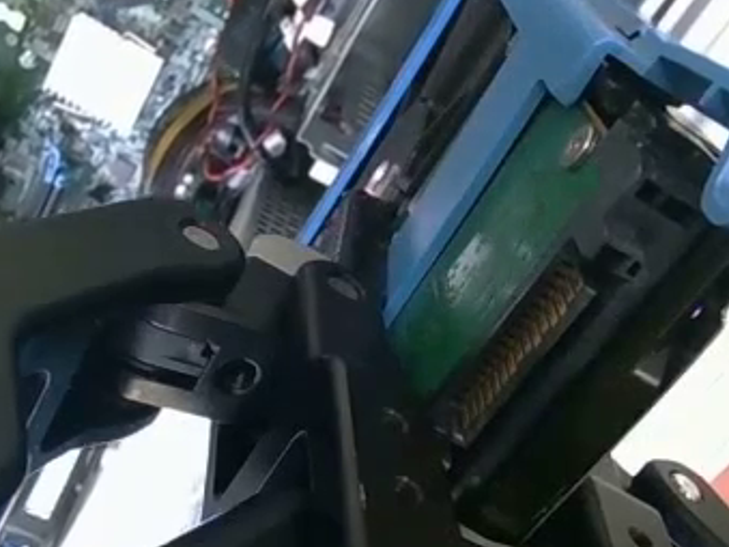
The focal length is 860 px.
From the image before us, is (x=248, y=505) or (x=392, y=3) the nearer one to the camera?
(x=248, y=505)

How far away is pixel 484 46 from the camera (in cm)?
15.4

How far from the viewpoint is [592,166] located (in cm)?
9.7

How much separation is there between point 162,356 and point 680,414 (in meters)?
0.483

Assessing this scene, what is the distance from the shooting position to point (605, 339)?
0.304 feet

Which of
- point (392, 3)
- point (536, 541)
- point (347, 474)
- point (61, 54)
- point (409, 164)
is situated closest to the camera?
point (347, 474)

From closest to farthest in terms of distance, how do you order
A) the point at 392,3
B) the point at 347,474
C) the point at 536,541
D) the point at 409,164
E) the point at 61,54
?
the point at 347,474 → the point at 536,541 → the point at 409,164 → the point at 392,3 → the point at 61,54

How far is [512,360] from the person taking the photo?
0.099 metres

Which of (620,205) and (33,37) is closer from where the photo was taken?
(620,205)

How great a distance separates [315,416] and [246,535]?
0.058ft

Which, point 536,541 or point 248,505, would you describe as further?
point 536,541

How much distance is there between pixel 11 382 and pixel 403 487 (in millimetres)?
37

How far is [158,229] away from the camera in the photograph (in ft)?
0.353

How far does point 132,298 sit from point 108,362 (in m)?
0.010

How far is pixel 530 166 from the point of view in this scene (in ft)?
0.366

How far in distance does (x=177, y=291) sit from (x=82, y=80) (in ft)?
1.139

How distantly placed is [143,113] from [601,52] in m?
0.355

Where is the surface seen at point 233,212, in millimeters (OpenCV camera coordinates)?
(-65, -30, 426)

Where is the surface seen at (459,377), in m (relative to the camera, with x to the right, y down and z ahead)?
(0.012, 0.013, 0.104)

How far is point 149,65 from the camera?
41.5cm

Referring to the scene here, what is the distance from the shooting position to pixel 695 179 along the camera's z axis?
0.289 ft

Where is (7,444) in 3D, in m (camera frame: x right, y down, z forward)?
(-0.029, 0.014, 0.069)

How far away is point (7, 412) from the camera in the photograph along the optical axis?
7.1cm
